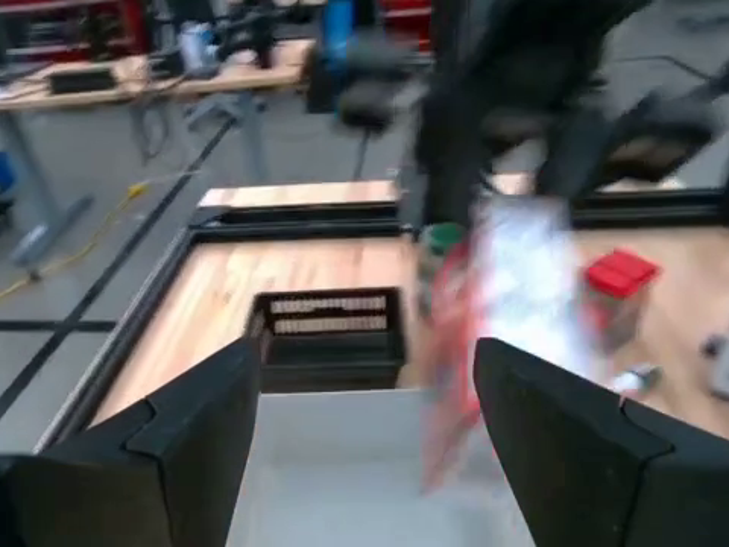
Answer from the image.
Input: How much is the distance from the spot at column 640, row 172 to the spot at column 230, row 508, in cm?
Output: 27.8 centimeters.
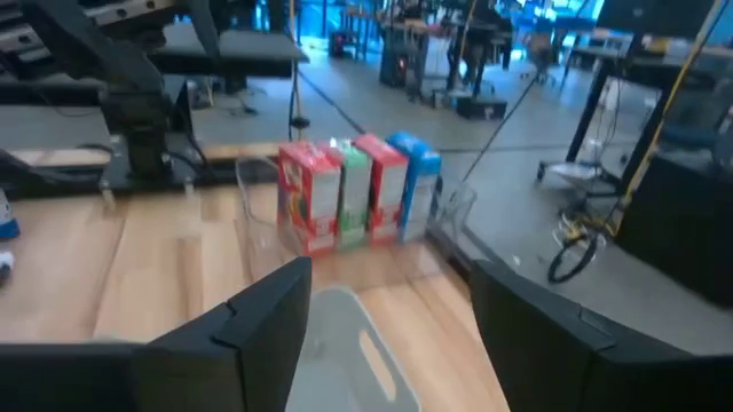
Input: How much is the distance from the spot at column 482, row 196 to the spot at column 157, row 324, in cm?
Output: 240.9 centimeters.
